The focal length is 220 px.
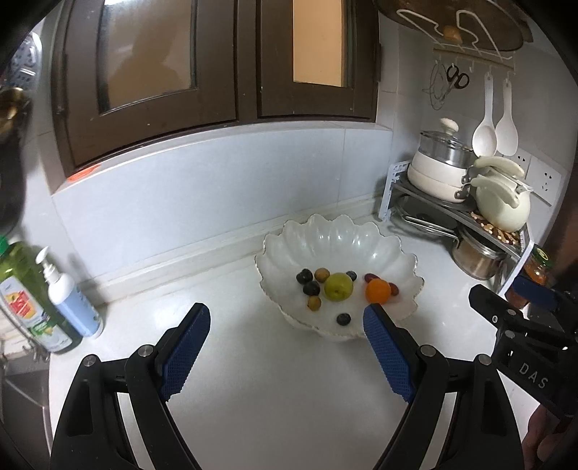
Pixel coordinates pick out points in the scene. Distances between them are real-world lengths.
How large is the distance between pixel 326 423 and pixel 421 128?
2.582 feet

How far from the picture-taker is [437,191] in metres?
0.409

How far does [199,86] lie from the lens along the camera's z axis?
1.001ft

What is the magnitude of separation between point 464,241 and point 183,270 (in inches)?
24.83

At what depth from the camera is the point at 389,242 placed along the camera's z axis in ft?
1.358

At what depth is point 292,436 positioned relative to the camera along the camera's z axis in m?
0.197

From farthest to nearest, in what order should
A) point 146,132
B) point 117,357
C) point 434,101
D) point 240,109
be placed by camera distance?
point 434,101
point 240,109
point 146,132
point 117,357

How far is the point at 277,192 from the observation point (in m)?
0.442

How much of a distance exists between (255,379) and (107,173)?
381mm

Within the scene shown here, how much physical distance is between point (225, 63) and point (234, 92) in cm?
6.6

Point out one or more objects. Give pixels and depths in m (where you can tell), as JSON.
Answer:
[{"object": "bowl", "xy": [339, 238], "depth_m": 0.457}, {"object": "fruits", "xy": [337, 286], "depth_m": 0.340}, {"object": "worktop", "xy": [274, 379], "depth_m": 0.263}, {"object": "bottles", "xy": [68, 300]}]

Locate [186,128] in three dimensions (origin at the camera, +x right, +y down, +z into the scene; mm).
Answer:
(-186, -214, 341)

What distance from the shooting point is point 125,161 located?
0.869ft

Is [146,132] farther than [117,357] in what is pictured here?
Yes

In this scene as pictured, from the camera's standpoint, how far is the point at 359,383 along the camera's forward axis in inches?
9.95

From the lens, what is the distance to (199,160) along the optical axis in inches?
12.91

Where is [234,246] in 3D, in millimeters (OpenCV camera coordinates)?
(-105, 3, 443)

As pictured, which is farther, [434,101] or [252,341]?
[434,101]
